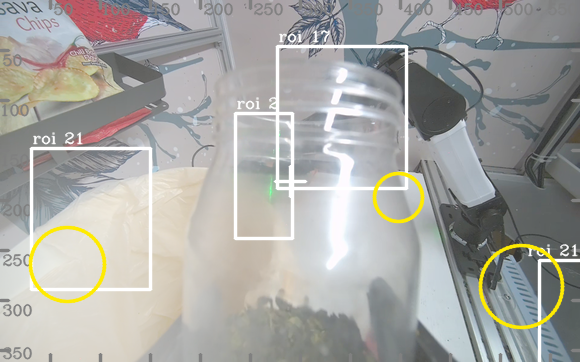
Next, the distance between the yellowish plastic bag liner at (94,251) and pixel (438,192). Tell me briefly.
78.5 cm
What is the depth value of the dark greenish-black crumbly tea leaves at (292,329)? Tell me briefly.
6.8 cm, roughly.
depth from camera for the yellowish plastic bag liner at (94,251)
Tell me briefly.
Close to 24.1 cm.
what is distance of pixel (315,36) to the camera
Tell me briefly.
Its depth is about 63.0 cm.
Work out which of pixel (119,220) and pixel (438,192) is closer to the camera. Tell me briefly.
That would be pixel (119,220).
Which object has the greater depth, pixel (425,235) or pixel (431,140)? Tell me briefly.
I think pixel (425,235).
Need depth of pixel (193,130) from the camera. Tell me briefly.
Estimated at 68.0 cm.
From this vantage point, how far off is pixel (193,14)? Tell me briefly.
It's 61.3 cm away.
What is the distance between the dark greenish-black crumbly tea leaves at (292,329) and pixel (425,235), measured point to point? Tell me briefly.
Somewhere around 57.4 cm.
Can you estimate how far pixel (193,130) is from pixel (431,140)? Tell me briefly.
65.8 cm
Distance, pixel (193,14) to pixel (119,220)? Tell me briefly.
The distance is about 62.7 cm.
